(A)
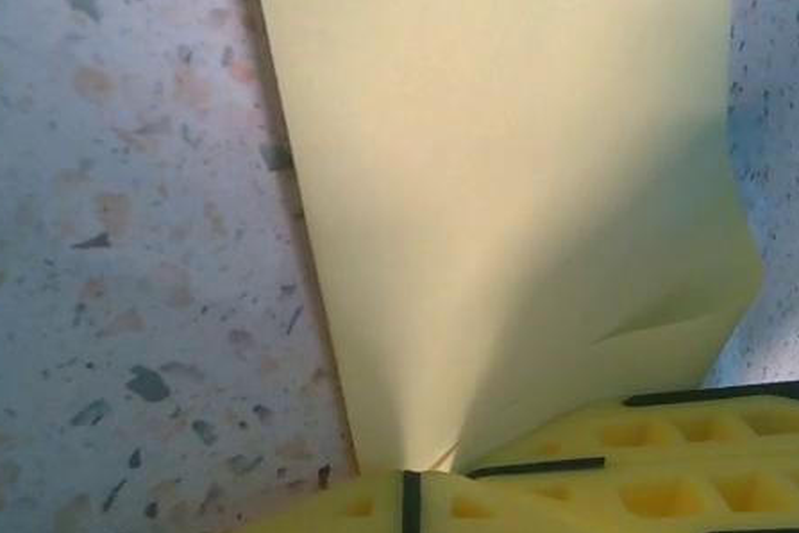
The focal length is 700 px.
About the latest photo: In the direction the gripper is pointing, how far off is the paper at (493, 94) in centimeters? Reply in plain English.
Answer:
In the gripper's forward direction, the gap from the tips to the paper at (493, 94) measures 2.4 centimeters.
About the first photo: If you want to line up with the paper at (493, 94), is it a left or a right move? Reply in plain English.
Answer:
To line up with the paper at (493, 94), the gripper must shift right.
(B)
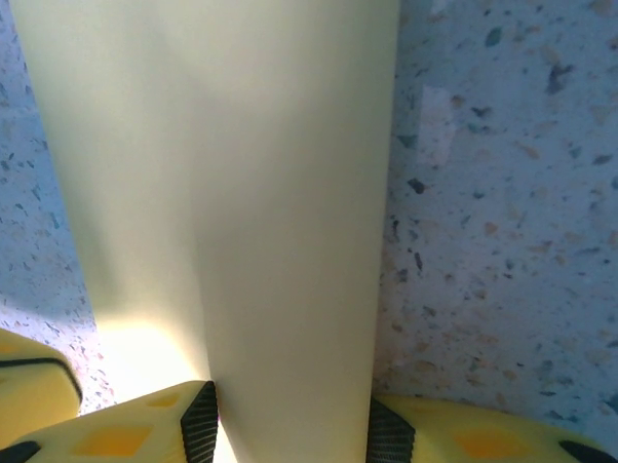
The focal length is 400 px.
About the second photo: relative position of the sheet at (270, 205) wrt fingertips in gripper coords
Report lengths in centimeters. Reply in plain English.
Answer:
Your fingertips get to the sheet at (270, 205) if you move the hand 0.5 centimeters left, 4.7 centimeters up and 0.0 centimeters forward.
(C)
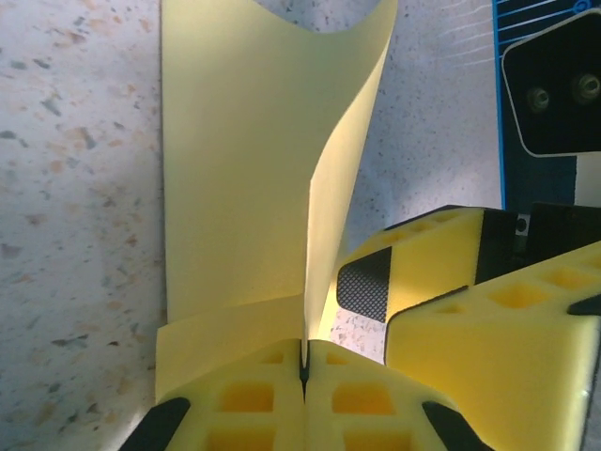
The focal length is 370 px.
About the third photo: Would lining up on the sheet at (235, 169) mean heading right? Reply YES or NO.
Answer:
NO.
